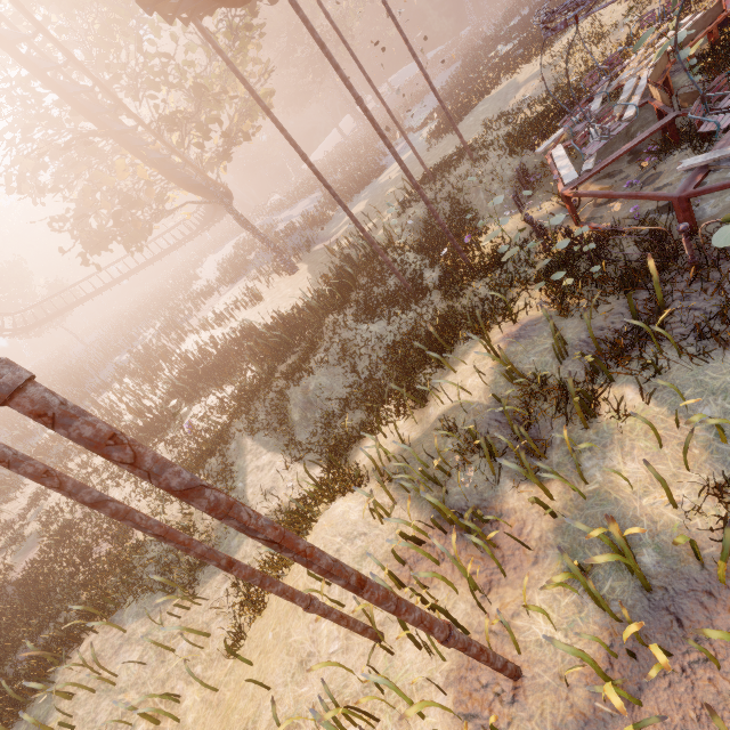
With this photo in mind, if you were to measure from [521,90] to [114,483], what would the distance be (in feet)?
92.6

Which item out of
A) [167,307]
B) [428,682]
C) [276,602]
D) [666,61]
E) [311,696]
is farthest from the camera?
[167,307]

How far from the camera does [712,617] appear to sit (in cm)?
369

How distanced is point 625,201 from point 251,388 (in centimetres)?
1243

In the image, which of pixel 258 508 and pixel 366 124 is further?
pixel 366 124

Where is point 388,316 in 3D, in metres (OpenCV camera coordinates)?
(0.79, -1.63, 12.28)

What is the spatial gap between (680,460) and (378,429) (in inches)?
243

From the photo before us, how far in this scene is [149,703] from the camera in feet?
25.7

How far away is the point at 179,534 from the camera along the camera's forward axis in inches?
154

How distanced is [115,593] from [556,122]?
2121 centimetres

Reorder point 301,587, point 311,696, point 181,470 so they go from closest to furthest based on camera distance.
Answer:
point 181,470
point 311,696
point 301,587

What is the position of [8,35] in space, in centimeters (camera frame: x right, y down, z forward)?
(-1109, -1023, 1135)

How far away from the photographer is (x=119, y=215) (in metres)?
17.6

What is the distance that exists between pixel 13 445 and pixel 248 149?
168 feet

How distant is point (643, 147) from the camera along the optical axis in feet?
34.1

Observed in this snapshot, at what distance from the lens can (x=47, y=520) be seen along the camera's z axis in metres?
15.4

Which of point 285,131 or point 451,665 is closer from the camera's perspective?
point 451,665

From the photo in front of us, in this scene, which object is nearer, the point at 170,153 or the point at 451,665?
the point at 451,665

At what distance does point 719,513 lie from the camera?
4.24 meters

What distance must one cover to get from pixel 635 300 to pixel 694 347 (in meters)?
1.26

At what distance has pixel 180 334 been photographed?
27.0 metres

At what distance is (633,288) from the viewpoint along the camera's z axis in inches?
271

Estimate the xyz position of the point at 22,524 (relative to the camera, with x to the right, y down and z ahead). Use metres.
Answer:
(-15.67, 7.27, 16.69)
